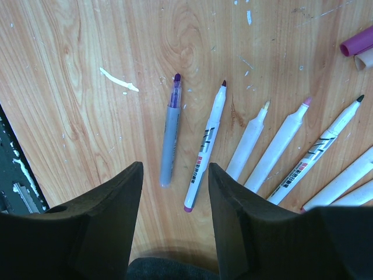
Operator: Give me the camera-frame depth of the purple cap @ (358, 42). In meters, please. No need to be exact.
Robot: About 0.15 m.
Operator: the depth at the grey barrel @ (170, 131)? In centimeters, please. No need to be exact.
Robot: About 19 cm.
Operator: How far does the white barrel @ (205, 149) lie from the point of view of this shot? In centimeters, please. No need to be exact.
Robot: About 19 cm.
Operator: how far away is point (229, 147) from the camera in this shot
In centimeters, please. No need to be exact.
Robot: About 20 cm.
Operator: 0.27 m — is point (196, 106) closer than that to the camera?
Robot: Yep.
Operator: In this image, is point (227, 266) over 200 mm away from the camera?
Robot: Nope.
